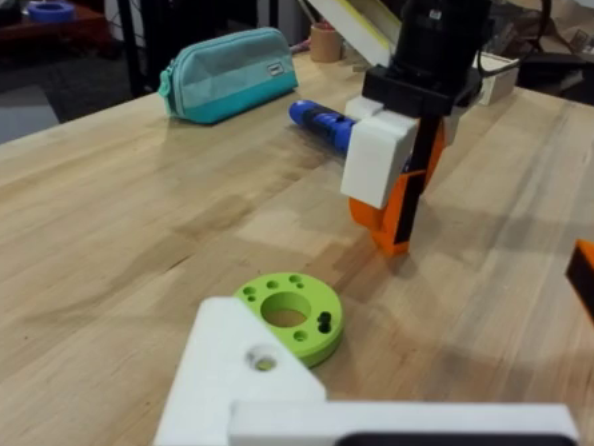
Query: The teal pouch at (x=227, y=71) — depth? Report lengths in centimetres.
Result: 65.4 cm.
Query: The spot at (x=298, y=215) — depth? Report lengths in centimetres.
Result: 49.3 cm.
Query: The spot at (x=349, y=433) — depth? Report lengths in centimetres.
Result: 7.1 cm.
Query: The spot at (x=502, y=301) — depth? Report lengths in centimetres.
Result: 40.2 cm.
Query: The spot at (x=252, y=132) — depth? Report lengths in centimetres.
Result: 64.2 cm.
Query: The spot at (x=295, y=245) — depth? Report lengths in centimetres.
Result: 45.4 cm.
